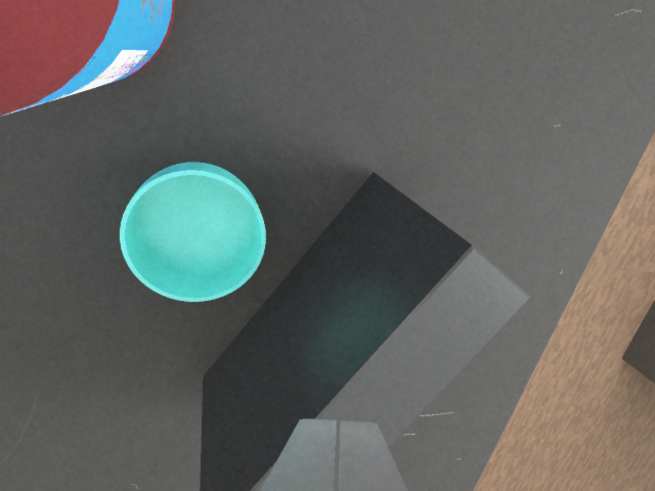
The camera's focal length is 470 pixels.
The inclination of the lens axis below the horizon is 64°.
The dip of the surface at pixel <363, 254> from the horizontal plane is 90°.
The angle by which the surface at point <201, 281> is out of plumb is 5°.
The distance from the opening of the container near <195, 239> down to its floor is 19 mm.
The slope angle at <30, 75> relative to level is 62°.
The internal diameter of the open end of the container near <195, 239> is 52 mm.
